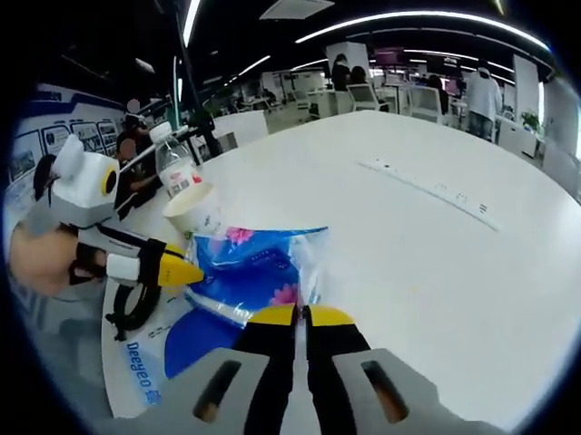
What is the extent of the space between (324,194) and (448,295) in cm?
22.3

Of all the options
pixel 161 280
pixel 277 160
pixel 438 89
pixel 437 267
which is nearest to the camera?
pixel 161 280

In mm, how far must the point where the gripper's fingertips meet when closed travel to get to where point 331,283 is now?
52

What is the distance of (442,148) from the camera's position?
37.5cm

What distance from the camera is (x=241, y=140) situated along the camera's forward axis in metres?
1.856

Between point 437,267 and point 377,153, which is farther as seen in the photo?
point 377,153

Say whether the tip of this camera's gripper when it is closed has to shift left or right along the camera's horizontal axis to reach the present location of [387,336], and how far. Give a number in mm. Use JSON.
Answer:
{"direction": "right", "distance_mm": 60}

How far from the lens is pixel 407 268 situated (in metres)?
0.167

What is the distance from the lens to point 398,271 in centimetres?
16.8

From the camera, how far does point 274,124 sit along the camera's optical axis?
4.161 metres

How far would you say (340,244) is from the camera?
212 millimetres

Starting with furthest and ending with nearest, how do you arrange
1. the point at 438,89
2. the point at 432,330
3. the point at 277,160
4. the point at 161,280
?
the point at 438,89 → the point at 277,160 → the point at 161,280 → the point at 432,330

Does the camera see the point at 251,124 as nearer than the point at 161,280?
No

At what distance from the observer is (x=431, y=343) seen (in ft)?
0.343

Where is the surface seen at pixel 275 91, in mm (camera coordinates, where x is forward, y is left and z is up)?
(4713, 674, 3791)

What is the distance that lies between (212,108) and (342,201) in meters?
5.689

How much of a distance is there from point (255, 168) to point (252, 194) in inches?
5.15

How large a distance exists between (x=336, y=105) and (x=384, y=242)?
4057 mm

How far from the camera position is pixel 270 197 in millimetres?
320

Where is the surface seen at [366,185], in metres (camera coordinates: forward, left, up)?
(0.294, -0.110, 0.057)

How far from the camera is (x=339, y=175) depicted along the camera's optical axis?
335 millimetres

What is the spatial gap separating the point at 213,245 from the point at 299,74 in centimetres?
598.6

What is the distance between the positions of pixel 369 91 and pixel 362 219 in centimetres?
261.1

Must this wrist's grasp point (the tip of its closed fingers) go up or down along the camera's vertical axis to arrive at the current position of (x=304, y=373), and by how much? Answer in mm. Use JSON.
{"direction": "down", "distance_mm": 63}

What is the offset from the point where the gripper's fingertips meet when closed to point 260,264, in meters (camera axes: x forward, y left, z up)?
(0.024, 0.042, 0.020)

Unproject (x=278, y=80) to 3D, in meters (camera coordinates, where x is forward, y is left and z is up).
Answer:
(4.525, 0.593, 4.132)
